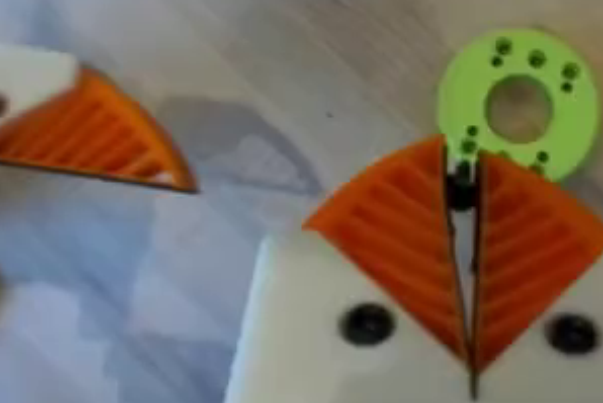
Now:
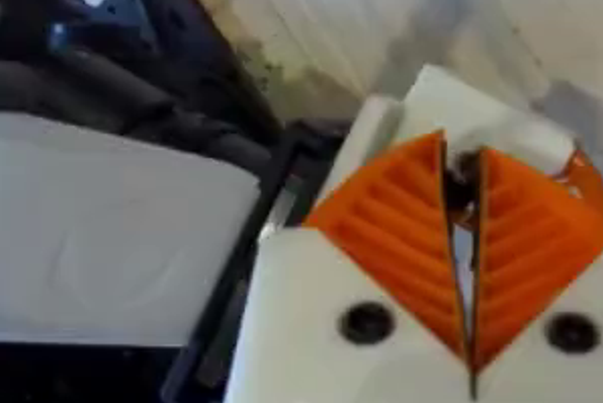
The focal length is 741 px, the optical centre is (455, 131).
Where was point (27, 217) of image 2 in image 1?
out of view
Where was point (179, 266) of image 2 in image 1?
out of view
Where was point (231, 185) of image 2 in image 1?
out of view
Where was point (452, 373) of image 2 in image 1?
on the gripper
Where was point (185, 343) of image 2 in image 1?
out of view
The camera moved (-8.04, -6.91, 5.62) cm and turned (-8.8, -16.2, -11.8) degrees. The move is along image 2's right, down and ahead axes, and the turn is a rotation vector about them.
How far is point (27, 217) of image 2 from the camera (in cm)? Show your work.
Same point in image 1: out of view, so can't triangulate
Estimated depth ≈ 18.4 cm
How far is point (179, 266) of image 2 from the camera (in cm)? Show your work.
Same point in image 1: out of view, so can't triangulate
Estimated depth ≈ 21.5 cm
